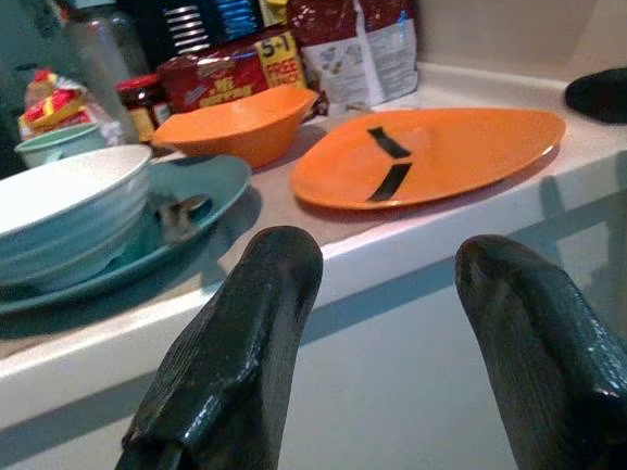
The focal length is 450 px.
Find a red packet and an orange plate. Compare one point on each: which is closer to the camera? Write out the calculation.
Red packet: at (223, 74), depth ≈ 56.4 cm
Orange plate: at (430, 155), depth ≈ 38.9 cm
Compare the depths: 38.9 < 56.4
Closer: orange plate
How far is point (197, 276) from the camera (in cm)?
29.3
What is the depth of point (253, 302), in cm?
7.0
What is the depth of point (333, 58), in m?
0.58
